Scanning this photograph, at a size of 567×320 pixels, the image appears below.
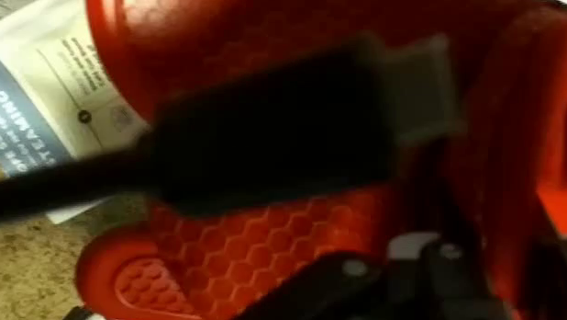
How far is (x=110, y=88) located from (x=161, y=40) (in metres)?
0.091

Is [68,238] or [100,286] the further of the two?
[68,238]

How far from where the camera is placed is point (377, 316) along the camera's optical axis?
0.117 metres

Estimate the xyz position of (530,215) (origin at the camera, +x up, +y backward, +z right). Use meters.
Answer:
(-0.012, -0.137, 0.052)

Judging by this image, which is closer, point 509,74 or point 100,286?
point 509,74

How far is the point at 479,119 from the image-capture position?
146 millimetres

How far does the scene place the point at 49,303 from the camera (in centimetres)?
44.1

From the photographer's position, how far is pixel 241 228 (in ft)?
0.591

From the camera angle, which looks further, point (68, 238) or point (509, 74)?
point (68, 238)

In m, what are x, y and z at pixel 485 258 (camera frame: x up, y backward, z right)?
(-0.019, -0.128, 0.040)

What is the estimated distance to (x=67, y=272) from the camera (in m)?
0.429

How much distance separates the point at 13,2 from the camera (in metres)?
0.364

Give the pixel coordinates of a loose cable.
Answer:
(282, 137)

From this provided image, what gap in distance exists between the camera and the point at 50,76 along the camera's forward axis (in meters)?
0.315

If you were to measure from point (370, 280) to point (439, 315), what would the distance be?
0.062ft

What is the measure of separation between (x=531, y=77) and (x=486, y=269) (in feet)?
0.152

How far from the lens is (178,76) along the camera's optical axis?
9.19 inches

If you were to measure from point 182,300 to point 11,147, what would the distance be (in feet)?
0.407
